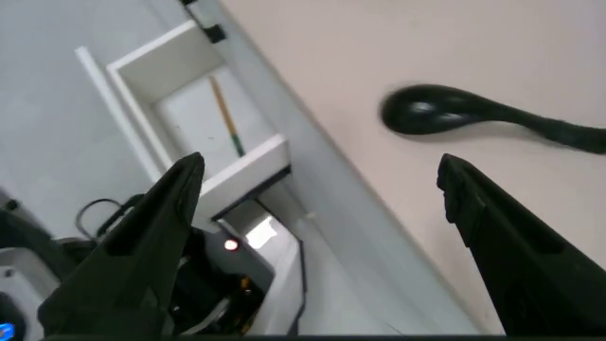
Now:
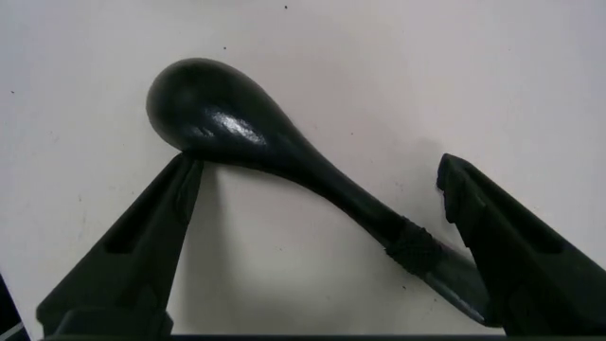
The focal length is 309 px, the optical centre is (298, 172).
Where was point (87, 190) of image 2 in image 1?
[353, 99]
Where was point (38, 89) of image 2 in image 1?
[317, 55]
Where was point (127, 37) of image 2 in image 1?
[354, 28]
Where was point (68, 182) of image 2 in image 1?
[343, 96]
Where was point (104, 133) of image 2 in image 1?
[355, 72]
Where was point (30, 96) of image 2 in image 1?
[314, 58]
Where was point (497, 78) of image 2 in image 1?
[551, 33]
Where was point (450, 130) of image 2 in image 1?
[531, 60]
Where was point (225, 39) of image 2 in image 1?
[404, 25]
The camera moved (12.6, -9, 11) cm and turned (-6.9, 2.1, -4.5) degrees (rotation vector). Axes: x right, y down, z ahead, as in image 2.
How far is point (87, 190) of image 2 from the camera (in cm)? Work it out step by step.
Same point in image 1: (353, 99)
Lens distortion: small
Corrected for the turn = (353, 99) rotated by (6.9, -2.1, 4.5) degrees = (350, 63)
Disparity in x = 350 - 87 = 263 px
Pixels from centre = 350 - 298 = 52 px
Depth = (focal length * move right - pixels from centre * move ahead) / disparity = (309 * 12.6 - 52 * 11) / 263 = (3893.4 - 572) / 263 = 3321.4 / 263 = 12.6 cm
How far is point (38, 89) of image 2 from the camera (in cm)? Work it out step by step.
Same point in image 1: (317, 55)
Lens distortion: small
Corrected for the turn = (317, 55) rotated by (6.9, -2.1, 4.5) degrees = (317, 12)
Disparity in x = 317 - 38 = 279 px
Pixels from centre = 317 - 298 = 19 px
Depth = (focal length * move right - pixels from centre * move ahead) / disparity = (309 * 12.6 - 19 * 11) / 279 = (3893.4 - 209) / 279 = 3684.4 / 279 = 13.2 cm
